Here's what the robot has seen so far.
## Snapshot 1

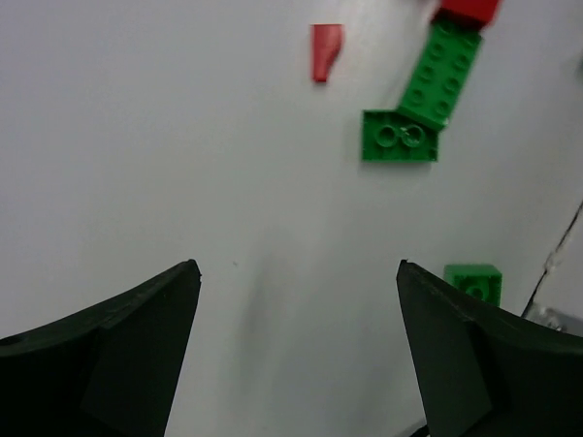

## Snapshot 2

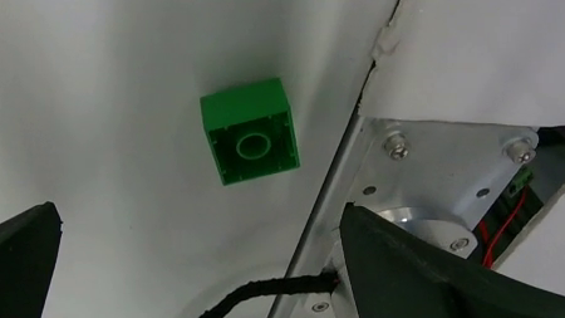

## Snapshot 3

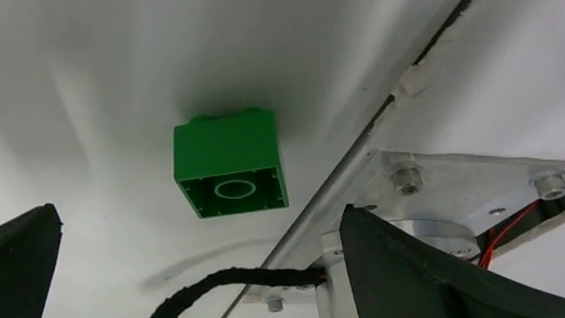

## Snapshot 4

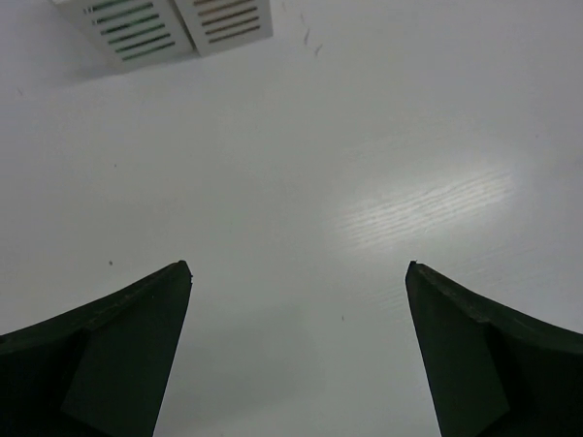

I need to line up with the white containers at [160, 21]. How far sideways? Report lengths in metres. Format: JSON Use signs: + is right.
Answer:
{"right_m": -0.119}
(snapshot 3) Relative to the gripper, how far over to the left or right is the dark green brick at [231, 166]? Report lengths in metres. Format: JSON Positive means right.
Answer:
{"right_m": 0.010}
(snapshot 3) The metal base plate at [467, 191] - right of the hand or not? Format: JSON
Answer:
{"estimate": true}
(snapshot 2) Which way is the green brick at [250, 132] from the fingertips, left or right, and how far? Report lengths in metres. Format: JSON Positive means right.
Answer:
{"right_m": 0.018}
